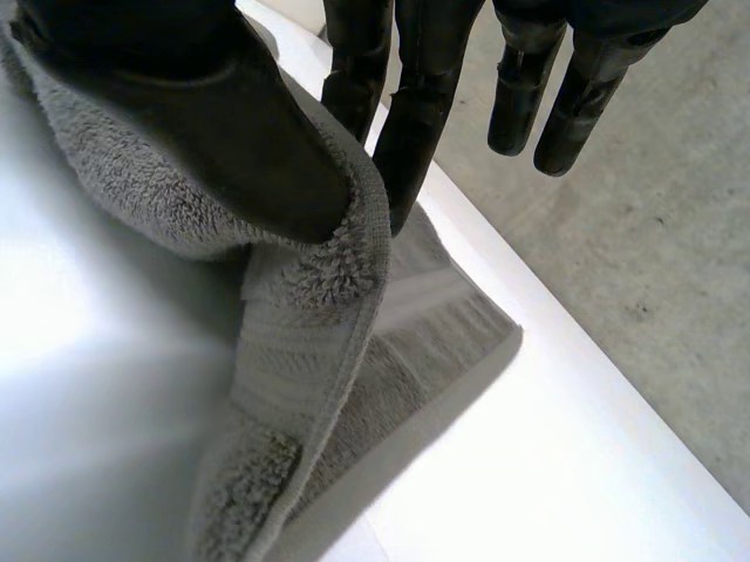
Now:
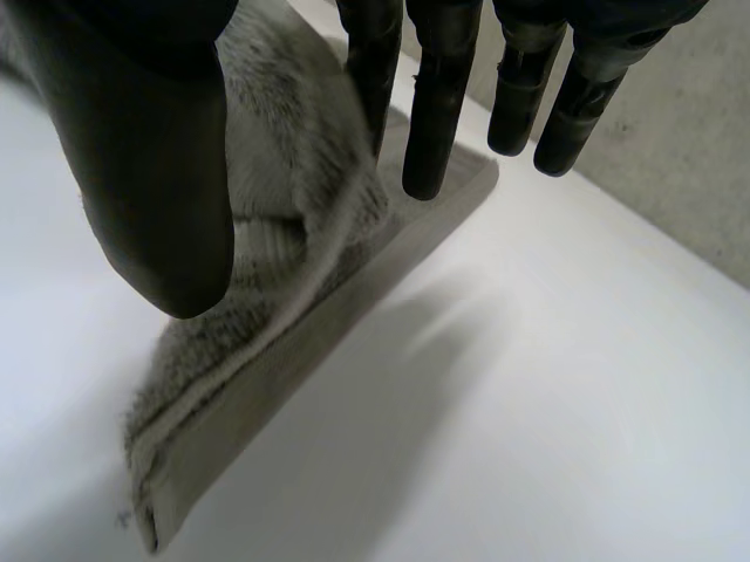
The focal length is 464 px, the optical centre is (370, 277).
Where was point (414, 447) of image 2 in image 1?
out of view
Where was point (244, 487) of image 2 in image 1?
out of view
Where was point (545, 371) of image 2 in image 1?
out of view
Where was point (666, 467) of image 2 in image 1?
out of view
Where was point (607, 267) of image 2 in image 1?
[608, 458]
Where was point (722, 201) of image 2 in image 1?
[728, 409]
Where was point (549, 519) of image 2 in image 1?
out of view
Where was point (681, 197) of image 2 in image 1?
[688, 392]
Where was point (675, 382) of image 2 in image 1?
out of view
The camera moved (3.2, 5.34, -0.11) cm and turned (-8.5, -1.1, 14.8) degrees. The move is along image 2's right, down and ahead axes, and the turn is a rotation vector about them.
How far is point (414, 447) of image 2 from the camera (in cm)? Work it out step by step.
Same point in image 1: out of view, so can't triangulate
Depth ≈ 24.8 cm
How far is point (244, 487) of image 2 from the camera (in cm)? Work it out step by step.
Same point in image 1: out of view, so can't triangulate
Depth ≈ 20.7 cm
